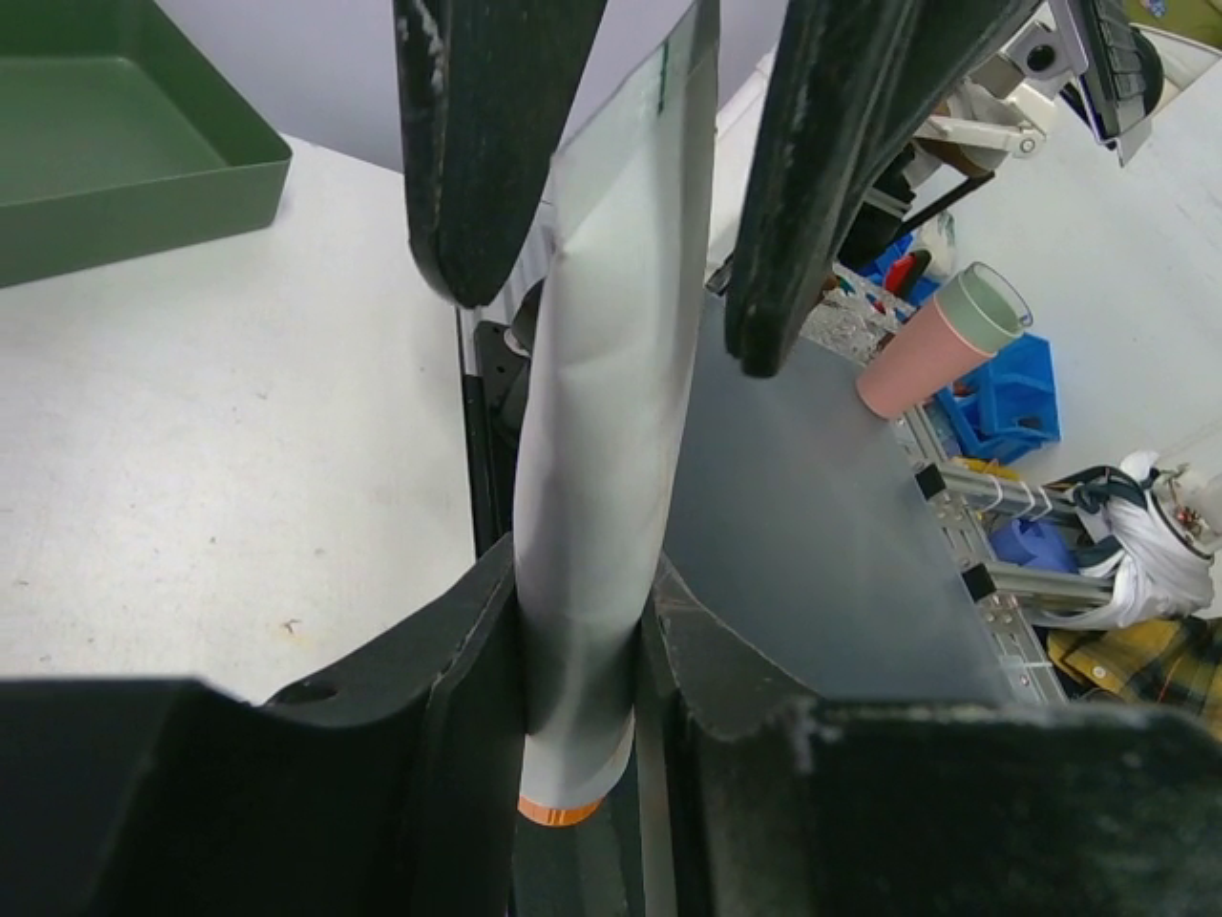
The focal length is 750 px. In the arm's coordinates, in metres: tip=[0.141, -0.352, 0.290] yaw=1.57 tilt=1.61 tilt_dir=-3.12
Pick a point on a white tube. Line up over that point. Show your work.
White tube: at (634, 176)
Spot straight below the gripper: (302, 866)
Gap right in the image ≈ -0.032 m (as if seen from straight overhead; perspective puts the point's pixel right of the landing spot)
Gap up in the image ≈ -0.010 m (as if seen from straight overhead; perspective puts the point's pixel above the landing spot)
Image right, in the arm's axes = (cos(yaw), sin(yaw)) = (cos(1.57), sin(1.57)) = (0.001, 1.000)
Image up, in the arm's axes = (-sin(yaw), cos(yaw)) = (-1.000, 0.001)
Move = gap right × image right + gap up × image up = -0.032 × (0.001, 1.000) + (-0.010) × (-1.000, 0.001) = (0.010, -0.032) m
Target = tip + move = (0.141, -0.352) + (0.010, -0.032) = (0.151, -0.384) m
Distance to move = √(0.010² + (-0.032)²) = 0.034 m
Lined up before moving (within 0.02 m)? 0.034 ≥ 0.02, so no
